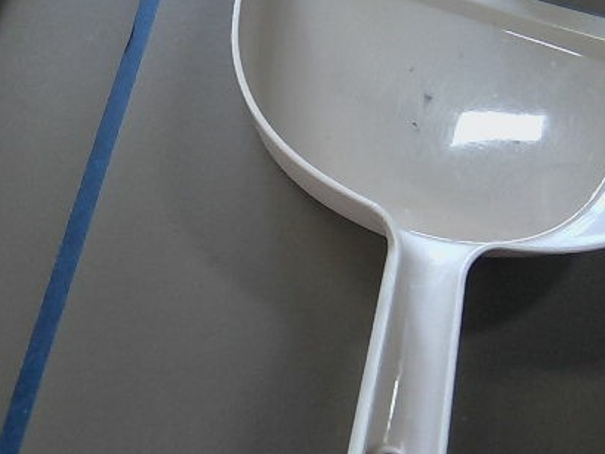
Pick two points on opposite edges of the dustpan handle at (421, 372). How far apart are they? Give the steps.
True span ≈ 3.0 cm
Edge pixels: (367, 362), (453, 379)
Apparent span = √((453 − 367)² + (379 − 362)²) = 88 px
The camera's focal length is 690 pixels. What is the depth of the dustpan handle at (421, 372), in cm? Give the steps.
Distance from the camera = focal length × true span ÷ apparent span = 690 × 3.0 ÷ 88 = 23.5 cm
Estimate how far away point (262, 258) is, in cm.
32.3
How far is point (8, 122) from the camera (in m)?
0.338
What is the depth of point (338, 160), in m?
0.341
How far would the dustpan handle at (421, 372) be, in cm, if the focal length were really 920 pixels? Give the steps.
Distance from the camera = focal length × true span ÷ apparent span = 920 × 3.0 ÷ 88 = 31.4 cm
